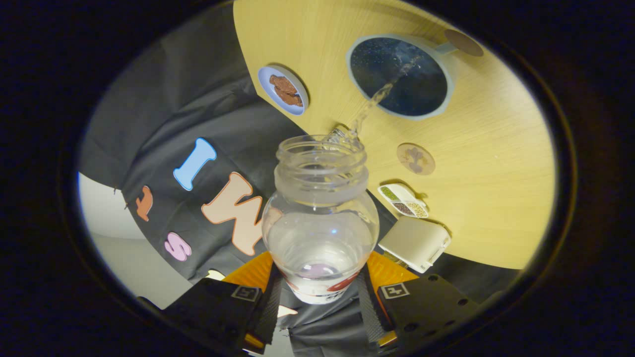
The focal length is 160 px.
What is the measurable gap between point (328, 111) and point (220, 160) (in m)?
0.58

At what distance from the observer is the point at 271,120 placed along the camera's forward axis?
2.204 ft

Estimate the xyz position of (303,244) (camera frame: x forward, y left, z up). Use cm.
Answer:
(7.6, 0.9, -3.4)

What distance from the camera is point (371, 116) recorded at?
0.934 ft

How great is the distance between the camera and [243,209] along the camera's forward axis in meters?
0.67

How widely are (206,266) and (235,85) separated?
3.742 feet

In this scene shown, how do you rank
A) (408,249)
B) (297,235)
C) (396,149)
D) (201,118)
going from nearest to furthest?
(297,235) < (396,149) < (408,249) < (201,118)

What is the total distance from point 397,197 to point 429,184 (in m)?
0.11

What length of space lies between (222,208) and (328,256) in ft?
2.45

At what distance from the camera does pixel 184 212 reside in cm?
62.4

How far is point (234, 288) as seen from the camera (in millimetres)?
62

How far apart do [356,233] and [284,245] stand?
0.128 ft

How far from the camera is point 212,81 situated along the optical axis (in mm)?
575

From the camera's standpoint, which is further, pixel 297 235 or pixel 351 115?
pixel 351 115

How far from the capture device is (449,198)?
294mm

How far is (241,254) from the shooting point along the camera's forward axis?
0.66 meters

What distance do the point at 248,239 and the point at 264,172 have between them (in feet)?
1.21

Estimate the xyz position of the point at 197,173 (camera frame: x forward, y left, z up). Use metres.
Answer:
(0.640, 0.622, 0.067)

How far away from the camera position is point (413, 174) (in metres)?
0.34

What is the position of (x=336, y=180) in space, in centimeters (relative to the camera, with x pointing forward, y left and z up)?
(7.0, -0.6, 0.2)

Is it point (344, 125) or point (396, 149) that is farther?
point (344, 125)

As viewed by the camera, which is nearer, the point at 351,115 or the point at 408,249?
the point at 351,115

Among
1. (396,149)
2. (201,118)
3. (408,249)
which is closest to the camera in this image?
(396,149)
